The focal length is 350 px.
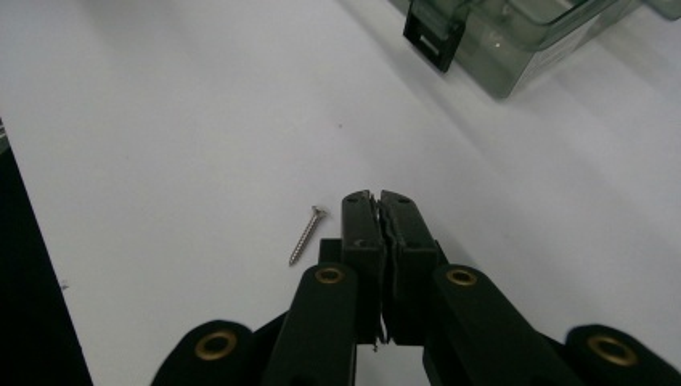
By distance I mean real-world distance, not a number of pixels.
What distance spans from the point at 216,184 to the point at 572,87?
156mm

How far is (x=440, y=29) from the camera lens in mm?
133

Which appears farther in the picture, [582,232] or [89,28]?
[89,28]

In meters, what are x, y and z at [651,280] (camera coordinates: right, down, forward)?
(0.106, 0.029, 0.117)

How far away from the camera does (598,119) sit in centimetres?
14.0

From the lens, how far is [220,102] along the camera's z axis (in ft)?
0.527

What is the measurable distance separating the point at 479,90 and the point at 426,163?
42 mm

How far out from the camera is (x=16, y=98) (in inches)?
6.87

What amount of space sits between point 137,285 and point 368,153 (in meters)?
0.105

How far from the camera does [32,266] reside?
14.5 centimetres

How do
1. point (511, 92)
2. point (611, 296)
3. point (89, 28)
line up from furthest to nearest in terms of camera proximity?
1. point (89, 28)
2. point (511, 92)
3. point (611, 296)

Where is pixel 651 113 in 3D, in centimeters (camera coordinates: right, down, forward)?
(12.5, -3.2, 13.9)

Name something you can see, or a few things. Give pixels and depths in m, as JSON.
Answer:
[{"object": "small metal screw", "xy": [309, 235], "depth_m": 0.134}]

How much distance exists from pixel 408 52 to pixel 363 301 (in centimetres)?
12.6

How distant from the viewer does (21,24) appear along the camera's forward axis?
7.57 inches

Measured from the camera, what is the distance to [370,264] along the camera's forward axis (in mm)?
73

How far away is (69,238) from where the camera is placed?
0.145 m

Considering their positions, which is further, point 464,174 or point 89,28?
point 89,28
